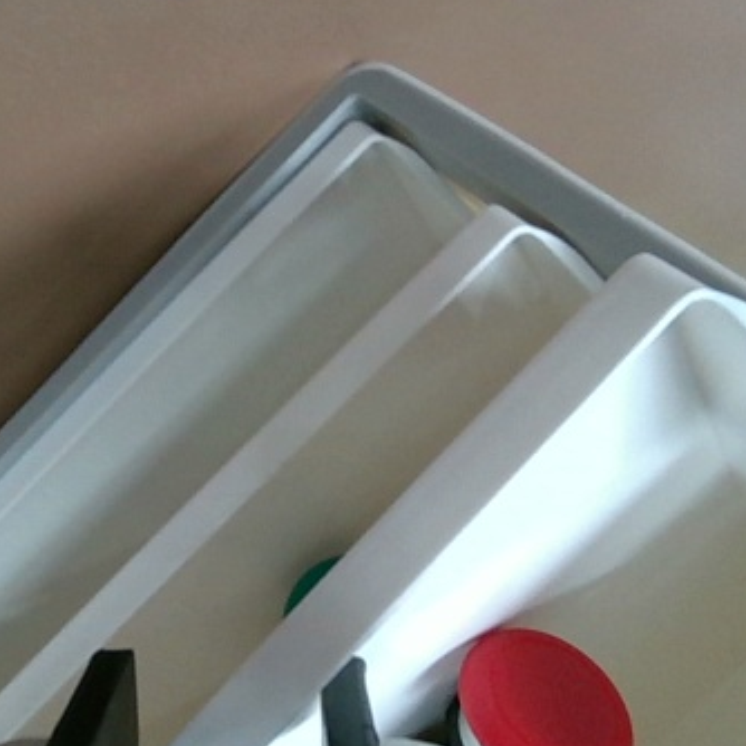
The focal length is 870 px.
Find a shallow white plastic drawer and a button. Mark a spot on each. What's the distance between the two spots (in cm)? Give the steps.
Shallow white plastic drawer: at (722, 566), depth ≈ 19.8 cm
Button: at (543, 706), depth ≈ 18.3 cm
Gap across the image ≈ 5.3 cm
Depth gap = 19.8 − 18.3 = 1.5 cm
Distance = √(gap across the image² + depth gap²) = √(5.3² + 1.5²) = 5.5 cm
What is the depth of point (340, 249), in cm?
26.2
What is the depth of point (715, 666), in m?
0.21
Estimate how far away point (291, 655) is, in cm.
15.2
